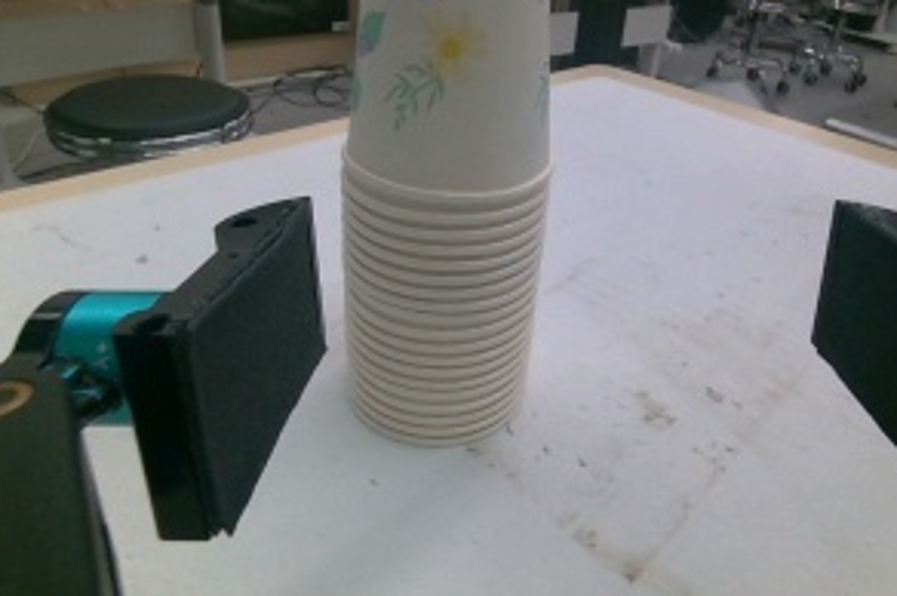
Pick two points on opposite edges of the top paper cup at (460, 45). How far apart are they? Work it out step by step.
Real size ≈ 5.6 cm
Edge pixels: (358, 38), (548, 52)
Apparent size = √((548 − 358)² + (52 − 38)²) = 191 px
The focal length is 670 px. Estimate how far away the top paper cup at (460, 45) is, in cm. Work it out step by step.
Depth = focal length × real size ÷ apparent size = 670 × 5.6 ÷ 191 = 19.6 cm
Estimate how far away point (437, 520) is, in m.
0.219
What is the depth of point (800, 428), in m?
0.272
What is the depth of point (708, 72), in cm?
329.5
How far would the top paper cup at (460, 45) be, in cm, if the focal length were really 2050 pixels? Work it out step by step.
Depth = focal length × real size ÷ apparent size = 2050 × 5.6 ÷ 191 = 60.1 cm
